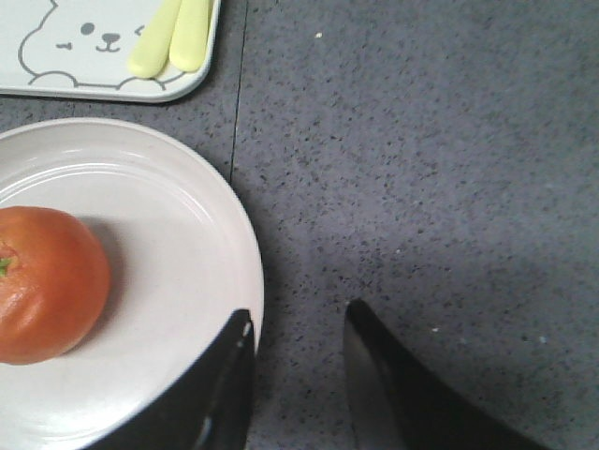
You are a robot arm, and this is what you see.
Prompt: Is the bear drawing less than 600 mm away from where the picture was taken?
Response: yep

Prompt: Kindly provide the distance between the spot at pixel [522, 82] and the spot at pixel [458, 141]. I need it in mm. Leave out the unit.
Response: 62

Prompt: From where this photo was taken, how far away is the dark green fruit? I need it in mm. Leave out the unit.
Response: not in frame

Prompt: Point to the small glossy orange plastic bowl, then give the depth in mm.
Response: no small glossy orange plastic bowl visible

